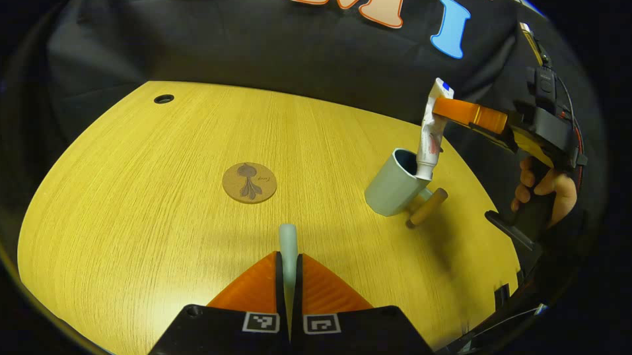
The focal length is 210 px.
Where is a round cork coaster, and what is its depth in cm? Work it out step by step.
Position in the image: (249, 183)
Endpoints: (222, 182), (276, 182)
Size in the image = 276 − 222 = 54 px
True size ≈ 7.8 cm
Depth = focal length × true size ÷ size in the image = 210 × 7.8 ÷ 54 = 30.3 cm
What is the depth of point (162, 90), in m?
0.47
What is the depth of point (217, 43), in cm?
42.7
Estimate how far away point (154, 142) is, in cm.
32.2
